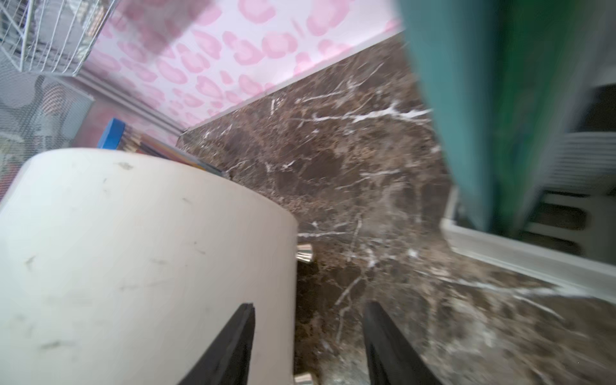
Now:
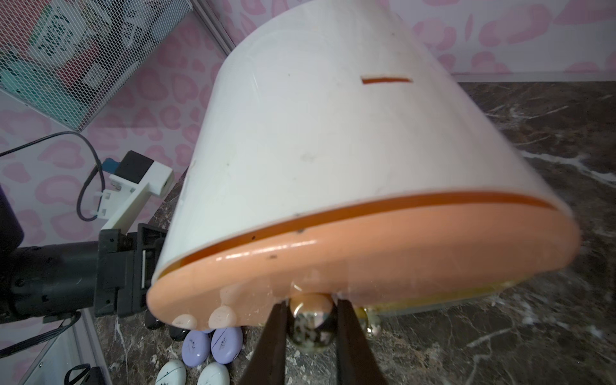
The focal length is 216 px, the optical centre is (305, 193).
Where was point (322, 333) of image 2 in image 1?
moved
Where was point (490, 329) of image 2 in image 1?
[348, 282]
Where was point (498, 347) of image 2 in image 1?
[354, 296]
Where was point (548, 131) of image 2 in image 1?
[372, 91]
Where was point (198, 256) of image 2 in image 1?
out of view
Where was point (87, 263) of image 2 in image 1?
out of view
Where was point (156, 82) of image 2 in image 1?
hidden
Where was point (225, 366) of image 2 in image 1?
out of view
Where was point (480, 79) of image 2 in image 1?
[328, 64]
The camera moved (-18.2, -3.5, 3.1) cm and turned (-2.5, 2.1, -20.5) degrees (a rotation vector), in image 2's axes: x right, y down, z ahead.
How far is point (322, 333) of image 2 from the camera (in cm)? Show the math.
Same point in image 1: it moved, so can't triangulate
Estimated depth ≈ 7.0 cm
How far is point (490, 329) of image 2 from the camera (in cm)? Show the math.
Same point in image 1: (348, 282)
Lens distortion: small, but non-square pixels can throw off triangulation
Estimated depth ≈ 21.9 cm
